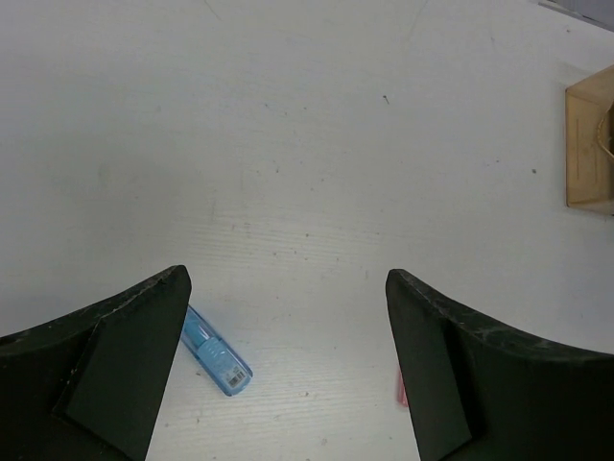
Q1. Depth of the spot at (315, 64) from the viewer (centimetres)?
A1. 35.6 cm.

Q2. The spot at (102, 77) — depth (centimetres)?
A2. 29.5 cm.

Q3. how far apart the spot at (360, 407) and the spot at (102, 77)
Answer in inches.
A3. 13.9 in.

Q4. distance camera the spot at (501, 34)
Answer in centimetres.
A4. 44.0 cm.

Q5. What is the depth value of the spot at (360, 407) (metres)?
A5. 0.338 m.

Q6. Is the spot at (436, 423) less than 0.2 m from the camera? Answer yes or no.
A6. Yes.

